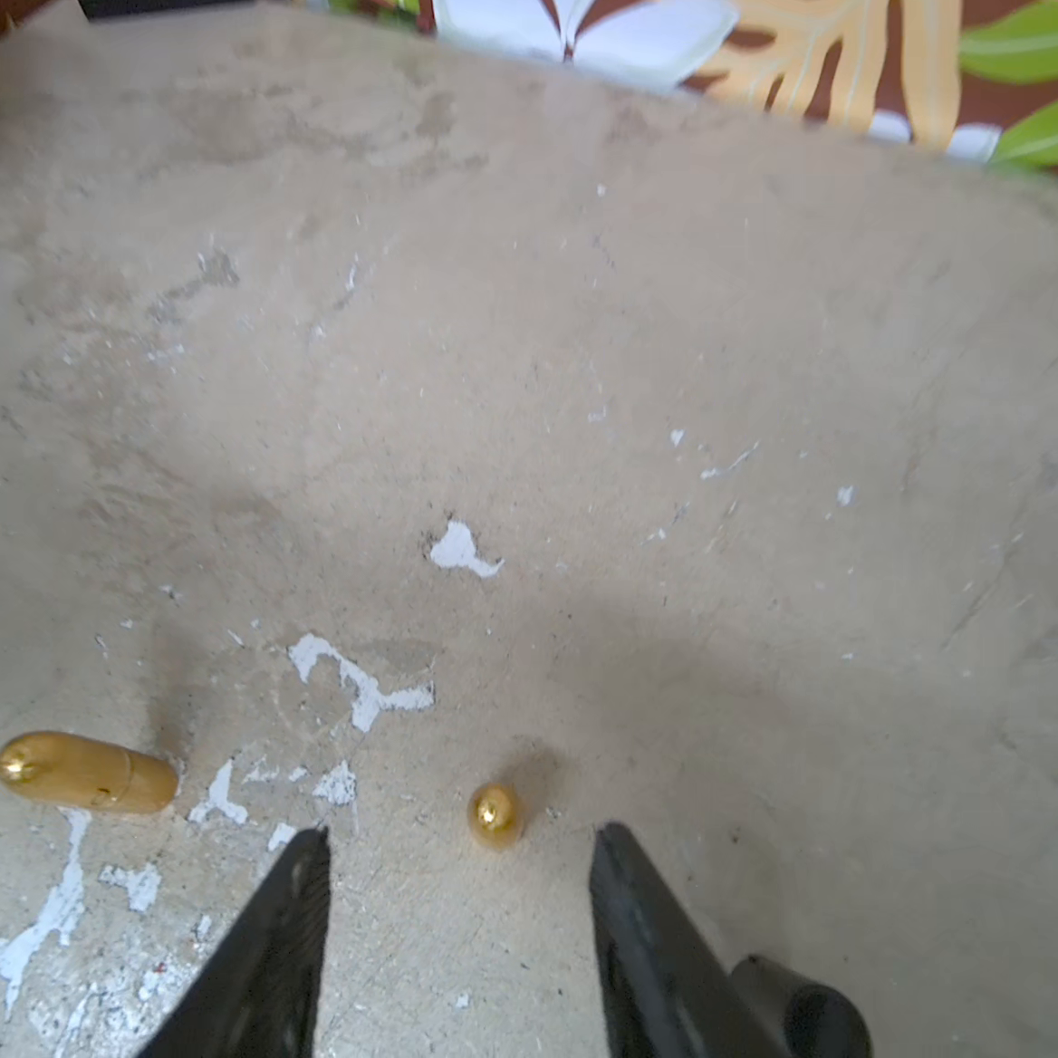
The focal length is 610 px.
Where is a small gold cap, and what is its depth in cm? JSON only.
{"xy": [496, 815], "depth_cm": 18.2}
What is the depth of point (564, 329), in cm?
31.4
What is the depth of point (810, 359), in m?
0.29
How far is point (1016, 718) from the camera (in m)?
0.21
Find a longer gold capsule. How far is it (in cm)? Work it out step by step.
Position in the image: (84, 770)
Edges: (80, 808), (93, 740)
Apparent size = √((93 - 80)² + (808 - 740)²) = 69 px
Physical size ≈ 2.0 cm
Distance from the camera = focal length · physical size / apparent size = 610 · 2.0 / 69 = 17.7 cm
